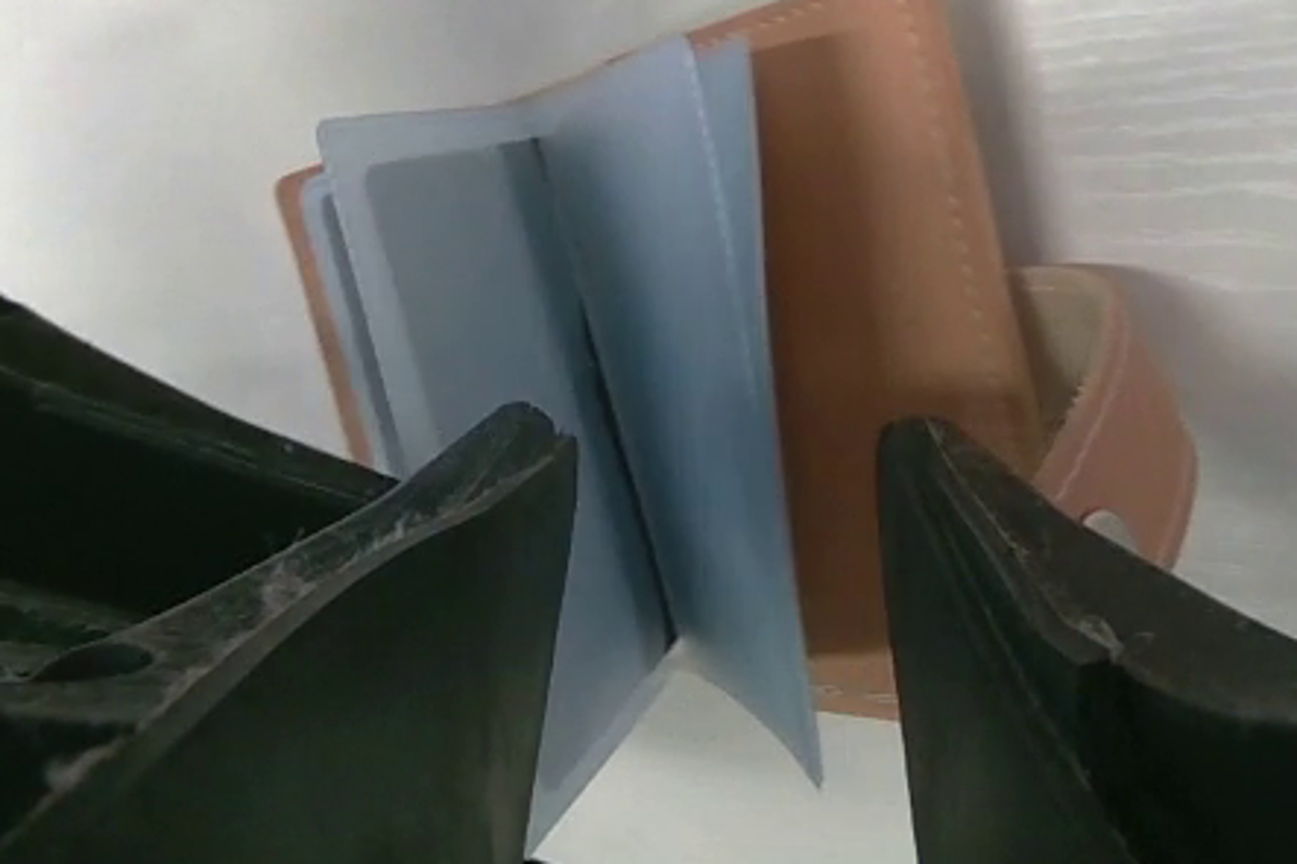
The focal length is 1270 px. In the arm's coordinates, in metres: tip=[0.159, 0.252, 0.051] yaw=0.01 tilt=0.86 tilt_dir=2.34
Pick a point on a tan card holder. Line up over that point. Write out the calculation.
Tan card holder: pixel (917, 332)
Going straight down, the gripper lands at: (876, 366)
Error right in the picture: about 0.006 m
Error up in the picture: about 0.006 m
Picture right, in the arm's axes = (cos(yaw), sin(yaw)) = (cos(0.01), sin(0.01)) = (1.000, 0.010)
Picture up, in the arm's axes = (-sin(yaw), cos(yaw)) = (-0.010, 1.000)
Move = error right * picture right + error up * picture up = 0.006 * (1.000, 0.010) + 0.006 * (-0.010, 1.000) = (0.006, 0.006) m
Goal = tip + move = (0.159, 0.252) + (0.006, 0.006) = (0.165, 0.258) m
Length of the move = sqrt(0.006^2 + 0.006^2) = 0.008 m
Lined up before the move (within 0.02 m)? 0.008 < 0.02, so yes
